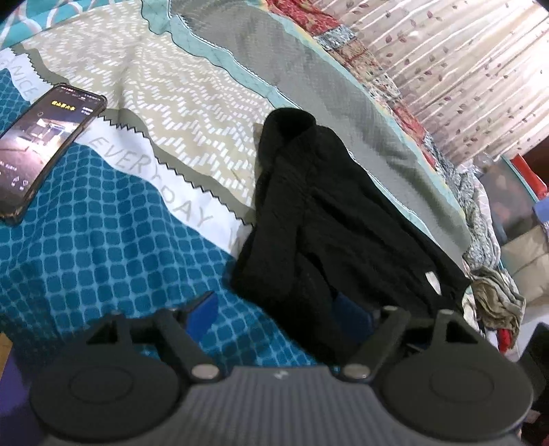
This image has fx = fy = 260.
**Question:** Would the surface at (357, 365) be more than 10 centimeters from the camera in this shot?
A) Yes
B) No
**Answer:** B

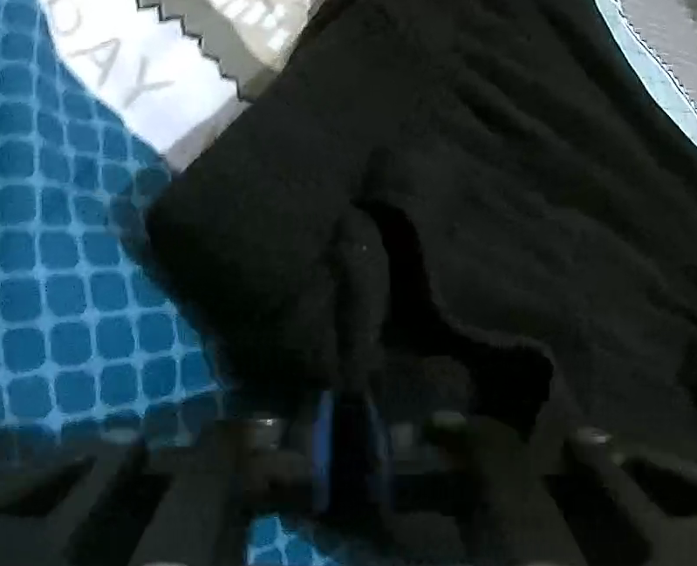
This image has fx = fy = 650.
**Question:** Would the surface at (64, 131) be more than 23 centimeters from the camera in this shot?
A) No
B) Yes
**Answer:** A

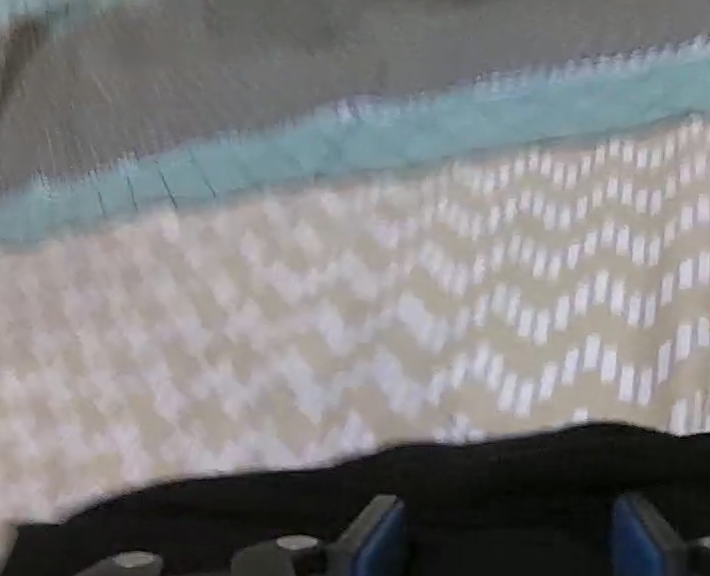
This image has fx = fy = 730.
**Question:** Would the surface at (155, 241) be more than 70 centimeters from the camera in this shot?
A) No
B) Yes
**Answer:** A

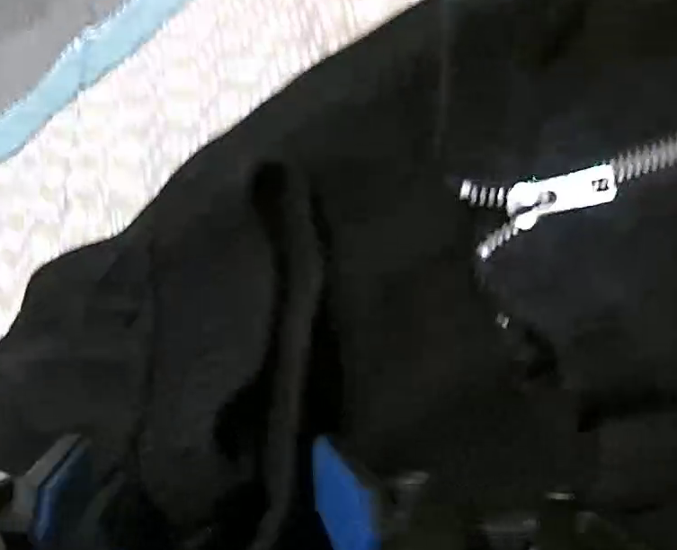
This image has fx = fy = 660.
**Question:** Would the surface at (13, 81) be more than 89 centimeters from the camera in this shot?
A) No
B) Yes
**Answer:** A

